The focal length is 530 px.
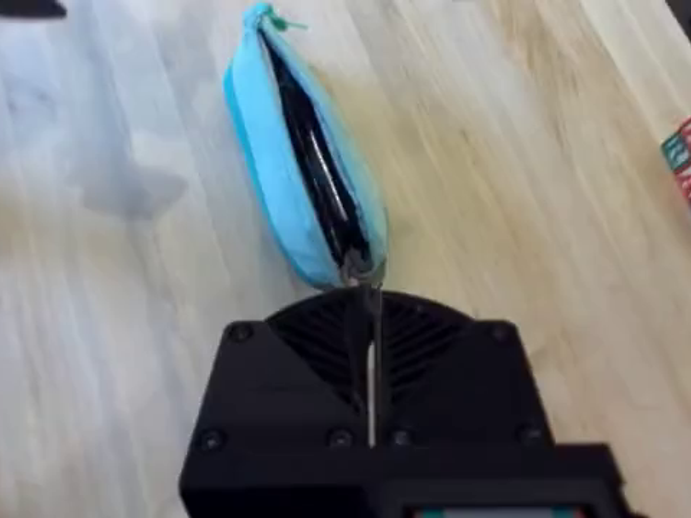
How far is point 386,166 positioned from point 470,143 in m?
0.081

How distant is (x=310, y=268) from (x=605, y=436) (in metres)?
0.269

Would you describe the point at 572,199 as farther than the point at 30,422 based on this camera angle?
Yes

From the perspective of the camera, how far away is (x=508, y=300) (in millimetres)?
437

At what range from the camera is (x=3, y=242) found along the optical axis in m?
0.435

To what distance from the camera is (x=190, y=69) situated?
48.5 cm

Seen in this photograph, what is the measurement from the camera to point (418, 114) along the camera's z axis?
479 millimetres

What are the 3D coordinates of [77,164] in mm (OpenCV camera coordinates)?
(-228, -80, 456)

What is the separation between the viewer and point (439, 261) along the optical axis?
0.444 metres

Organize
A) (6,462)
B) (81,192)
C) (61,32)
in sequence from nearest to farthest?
1. (6,462)
2. (81,192)
3. (61,32)

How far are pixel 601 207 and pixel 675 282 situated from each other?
0.295ft

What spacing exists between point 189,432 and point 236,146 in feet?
0.785

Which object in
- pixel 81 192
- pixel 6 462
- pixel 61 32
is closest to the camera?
pixel 6 462

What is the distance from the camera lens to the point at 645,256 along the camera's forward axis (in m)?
0.451

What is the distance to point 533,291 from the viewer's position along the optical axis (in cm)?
43.9

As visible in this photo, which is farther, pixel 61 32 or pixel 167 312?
pixel 61 32

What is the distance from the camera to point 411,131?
0.474 metres

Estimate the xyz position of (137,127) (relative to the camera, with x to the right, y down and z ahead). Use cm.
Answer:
(-18.2, -11.6, 46.7)

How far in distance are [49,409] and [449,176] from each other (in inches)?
14.50

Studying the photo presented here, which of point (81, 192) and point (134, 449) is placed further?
point (81, 192)

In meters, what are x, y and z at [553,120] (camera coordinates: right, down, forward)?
(0.194, -0.130, 0.482)

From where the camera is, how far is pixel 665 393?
0.422 metres

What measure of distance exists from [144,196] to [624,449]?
44.1cm
